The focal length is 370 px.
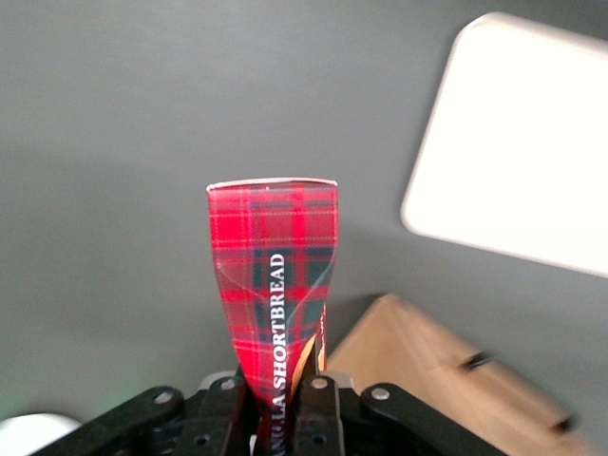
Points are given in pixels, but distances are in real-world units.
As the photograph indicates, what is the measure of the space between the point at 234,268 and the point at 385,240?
40.8cm

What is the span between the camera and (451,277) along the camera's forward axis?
1.705 ft

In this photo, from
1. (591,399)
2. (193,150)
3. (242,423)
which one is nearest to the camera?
(242,423)

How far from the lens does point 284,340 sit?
0.12 m

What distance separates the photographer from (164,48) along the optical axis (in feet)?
1.38

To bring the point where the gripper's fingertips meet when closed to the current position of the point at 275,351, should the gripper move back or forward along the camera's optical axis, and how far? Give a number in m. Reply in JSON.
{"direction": "back", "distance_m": 0.048}

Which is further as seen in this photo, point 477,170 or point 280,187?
point 477,170

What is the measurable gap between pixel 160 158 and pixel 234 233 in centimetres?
39.0

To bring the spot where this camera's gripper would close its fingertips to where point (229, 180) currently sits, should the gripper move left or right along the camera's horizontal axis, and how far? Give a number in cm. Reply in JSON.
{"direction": "left", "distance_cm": 8.6}

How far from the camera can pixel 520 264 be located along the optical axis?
20.41 inches

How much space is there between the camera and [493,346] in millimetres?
557

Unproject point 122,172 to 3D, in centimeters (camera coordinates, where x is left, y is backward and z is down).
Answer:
(23.0, -45.8, -7.6)

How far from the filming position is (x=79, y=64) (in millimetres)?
421

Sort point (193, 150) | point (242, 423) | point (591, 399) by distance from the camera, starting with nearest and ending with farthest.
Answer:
point (242, 423) → point (193, 150) → point (591, 399)

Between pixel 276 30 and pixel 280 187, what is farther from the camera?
pixel 276 30

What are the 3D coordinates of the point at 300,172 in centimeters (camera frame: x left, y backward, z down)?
(0.8, -46.8, -7.7)

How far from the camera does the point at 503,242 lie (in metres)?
0.51

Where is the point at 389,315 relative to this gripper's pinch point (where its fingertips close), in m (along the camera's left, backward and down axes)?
(-0.118, -0.302, 0.052)

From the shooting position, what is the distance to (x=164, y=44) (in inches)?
16.49

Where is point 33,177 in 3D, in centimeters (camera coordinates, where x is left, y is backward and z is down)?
(33.9, -45.4, -6.9)

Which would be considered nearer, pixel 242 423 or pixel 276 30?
pixel 242 423

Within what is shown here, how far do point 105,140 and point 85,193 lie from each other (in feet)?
0.24

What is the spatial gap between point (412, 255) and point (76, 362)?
50.9 cm

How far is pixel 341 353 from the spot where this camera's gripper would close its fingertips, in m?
0.40

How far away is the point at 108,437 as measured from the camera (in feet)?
0.30

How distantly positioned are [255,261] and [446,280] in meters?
0.47

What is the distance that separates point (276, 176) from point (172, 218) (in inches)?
5.79
